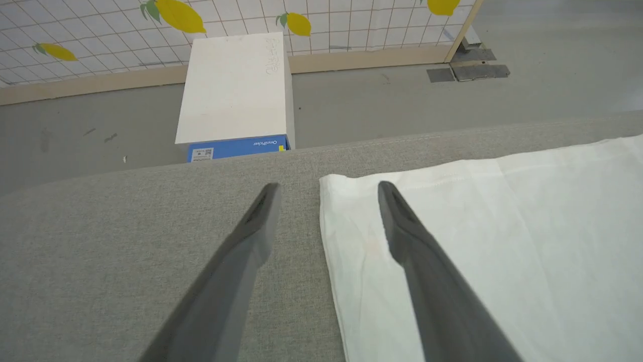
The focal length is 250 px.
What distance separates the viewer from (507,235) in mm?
164

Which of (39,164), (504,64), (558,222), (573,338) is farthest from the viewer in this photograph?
(504,64)

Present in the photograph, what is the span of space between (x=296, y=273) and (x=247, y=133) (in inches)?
14.31

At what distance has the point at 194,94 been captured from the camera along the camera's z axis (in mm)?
504

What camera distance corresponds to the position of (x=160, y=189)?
194 millimetres

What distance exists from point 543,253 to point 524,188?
0.046 m

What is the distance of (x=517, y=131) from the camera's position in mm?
200

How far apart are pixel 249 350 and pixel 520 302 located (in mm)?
167

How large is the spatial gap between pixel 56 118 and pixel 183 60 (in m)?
0.440

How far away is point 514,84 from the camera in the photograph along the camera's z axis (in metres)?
0.745

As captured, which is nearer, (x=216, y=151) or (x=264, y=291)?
(x=264, y=291)

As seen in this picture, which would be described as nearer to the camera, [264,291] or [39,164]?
[264,291]

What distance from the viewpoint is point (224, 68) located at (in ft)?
1.727

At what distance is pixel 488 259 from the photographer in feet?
0.518

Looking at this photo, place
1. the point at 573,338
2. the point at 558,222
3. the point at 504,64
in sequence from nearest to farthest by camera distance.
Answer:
the point at 573,338, the point at 558,222, the point at 504,64

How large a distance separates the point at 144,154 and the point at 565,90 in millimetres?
1239

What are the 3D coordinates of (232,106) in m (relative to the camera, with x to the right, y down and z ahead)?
(-0.172, -0.129, 0.490)

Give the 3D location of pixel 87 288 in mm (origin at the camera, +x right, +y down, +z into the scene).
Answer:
(-160, 81, 163)

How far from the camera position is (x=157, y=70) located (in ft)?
1.993

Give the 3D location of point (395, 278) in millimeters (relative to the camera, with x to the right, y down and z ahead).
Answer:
(48, 67, 155)

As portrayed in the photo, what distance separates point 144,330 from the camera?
5.96 inches

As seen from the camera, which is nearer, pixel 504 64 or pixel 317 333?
pixel 317 333
